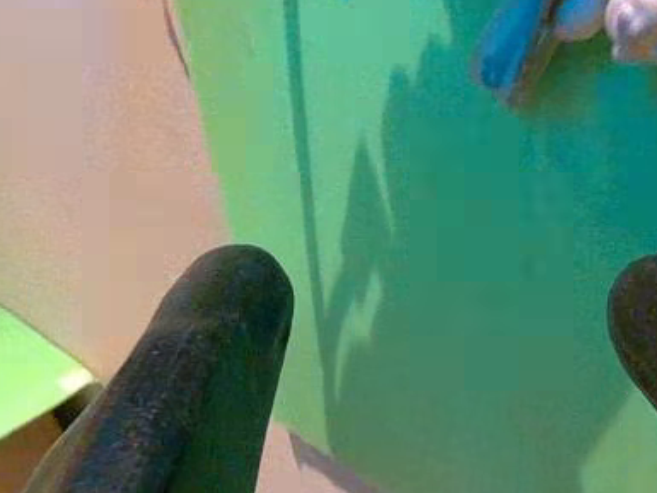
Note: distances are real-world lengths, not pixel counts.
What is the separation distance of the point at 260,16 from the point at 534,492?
0.18 metres

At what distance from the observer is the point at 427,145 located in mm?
193

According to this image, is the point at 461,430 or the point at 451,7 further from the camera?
the point at 461,430

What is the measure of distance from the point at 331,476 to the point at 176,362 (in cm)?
31.1

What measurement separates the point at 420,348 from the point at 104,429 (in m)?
0.18

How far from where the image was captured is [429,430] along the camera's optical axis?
0.25 metres

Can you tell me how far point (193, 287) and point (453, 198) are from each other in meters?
0.12

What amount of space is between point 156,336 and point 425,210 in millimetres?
140

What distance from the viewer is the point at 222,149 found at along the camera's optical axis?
0.904ft

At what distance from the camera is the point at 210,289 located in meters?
0.09

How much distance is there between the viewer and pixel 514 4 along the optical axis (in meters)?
0.13

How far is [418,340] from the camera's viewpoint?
0.24 m

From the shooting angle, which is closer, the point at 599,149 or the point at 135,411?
the point at 135,411

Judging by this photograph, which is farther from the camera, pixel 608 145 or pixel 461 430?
pixel 461 430

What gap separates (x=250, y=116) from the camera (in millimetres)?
254

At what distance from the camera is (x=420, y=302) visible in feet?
0.76

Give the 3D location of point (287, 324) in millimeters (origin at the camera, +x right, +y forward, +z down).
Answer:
(-6, 103, 12)

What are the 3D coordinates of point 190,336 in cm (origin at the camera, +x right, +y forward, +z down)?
(-1.4, 7.5, 1.0)

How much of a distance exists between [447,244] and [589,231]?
5.2cm

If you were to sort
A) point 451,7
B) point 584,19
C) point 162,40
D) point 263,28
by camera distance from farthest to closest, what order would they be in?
1. point 162,40
2. point 263,28
3. point 451,7
4. point 584,19

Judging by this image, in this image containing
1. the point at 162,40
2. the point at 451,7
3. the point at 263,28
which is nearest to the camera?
the point at 451,7

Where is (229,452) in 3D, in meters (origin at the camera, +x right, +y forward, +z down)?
(-0.010, 0.074, 0.021)

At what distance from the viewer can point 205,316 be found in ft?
0.26
